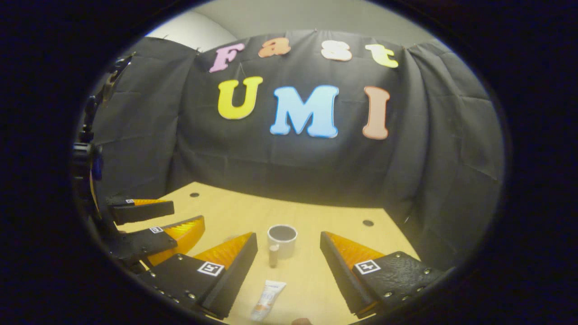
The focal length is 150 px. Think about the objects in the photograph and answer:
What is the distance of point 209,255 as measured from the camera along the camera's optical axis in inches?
3.09

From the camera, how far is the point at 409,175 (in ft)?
1.990

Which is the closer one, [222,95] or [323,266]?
[323,266]

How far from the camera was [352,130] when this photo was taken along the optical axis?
0.630 m

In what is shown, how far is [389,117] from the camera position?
0.587m

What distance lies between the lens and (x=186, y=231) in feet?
0.302

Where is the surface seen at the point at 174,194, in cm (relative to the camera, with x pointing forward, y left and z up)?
(54.6, 58.3, -16.0)

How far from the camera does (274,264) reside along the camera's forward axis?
294 millimetres

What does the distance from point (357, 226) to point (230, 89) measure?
3.432 feet

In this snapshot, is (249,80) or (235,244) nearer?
(235,244)

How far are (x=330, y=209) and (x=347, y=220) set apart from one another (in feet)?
0.359

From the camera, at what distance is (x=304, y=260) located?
31.7 centimetres

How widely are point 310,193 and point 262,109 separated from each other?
0.562 metres

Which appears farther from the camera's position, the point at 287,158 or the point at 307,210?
the point at 287,158

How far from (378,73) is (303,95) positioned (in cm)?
51.0

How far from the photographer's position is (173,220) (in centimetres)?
36.5

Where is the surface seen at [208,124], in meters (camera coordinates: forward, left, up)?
(0.755, 0.499, 0.290)
